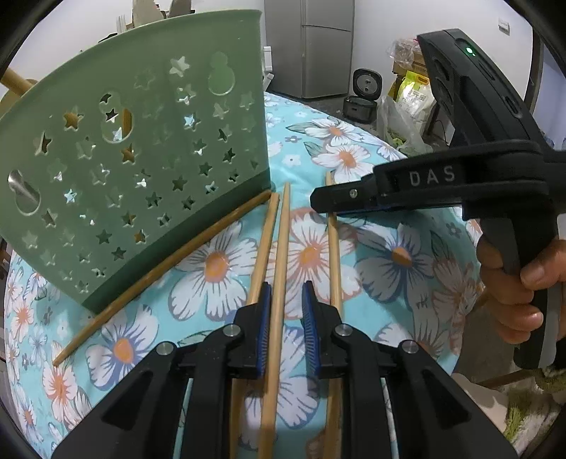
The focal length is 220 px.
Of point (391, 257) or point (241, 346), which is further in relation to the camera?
point (391, 257)

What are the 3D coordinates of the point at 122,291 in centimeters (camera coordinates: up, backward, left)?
(-3.7, -11.8, 11.1)

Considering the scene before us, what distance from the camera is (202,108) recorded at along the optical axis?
3.82 inches

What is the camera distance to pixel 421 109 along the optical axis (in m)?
1.037

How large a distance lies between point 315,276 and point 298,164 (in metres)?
0.114

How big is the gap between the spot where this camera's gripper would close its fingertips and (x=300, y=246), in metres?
0.034

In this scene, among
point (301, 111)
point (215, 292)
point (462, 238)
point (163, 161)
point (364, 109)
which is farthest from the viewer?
point (364, 109)

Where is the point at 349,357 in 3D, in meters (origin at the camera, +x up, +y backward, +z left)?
(-0.039, -0.061, -0.021)

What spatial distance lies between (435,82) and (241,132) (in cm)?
15.3

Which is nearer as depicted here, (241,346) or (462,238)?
(241,346)

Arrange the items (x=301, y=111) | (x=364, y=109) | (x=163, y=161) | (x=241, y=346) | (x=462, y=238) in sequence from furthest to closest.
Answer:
(x=364, y=109) > (x=301, y=111) > (x=462, y=238) > (x=163, y=161) > (x=241, y=346)

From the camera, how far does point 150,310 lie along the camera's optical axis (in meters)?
0.113

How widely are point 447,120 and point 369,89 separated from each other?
2.359 ft

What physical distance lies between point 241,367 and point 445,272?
155 millimetres

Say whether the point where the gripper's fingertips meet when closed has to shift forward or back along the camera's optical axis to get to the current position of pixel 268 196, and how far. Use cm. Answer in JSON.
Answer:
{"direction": "forward", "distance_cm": 4.0}

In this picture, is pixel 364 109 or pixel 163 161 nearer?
pixel 163 161

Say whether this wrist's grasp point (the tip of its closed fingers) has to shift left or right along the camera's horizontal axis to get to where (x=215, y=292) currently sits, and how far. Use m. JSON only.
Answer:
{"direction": "left", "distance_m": 0.040}

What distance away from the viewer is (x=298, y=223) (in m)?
0.154

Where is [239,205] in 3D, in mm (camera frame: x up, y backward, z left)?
(25, -164, 34)

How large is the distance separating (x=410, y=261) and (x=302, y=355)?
0.097 m

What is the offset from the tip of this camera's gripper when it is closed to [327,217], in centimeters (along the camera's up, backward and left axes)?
(5.0, -2.5, -3.2)

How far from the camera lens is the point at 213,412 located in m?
0.041

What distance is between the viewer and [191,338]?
0.105 m

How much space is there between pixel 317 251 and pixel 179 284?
0.299 feet

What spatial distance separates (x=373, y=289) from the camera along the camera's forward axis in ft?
0.398

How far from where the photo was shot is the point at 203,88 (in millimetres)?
89

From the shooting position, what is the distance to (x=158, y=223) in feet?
0.393
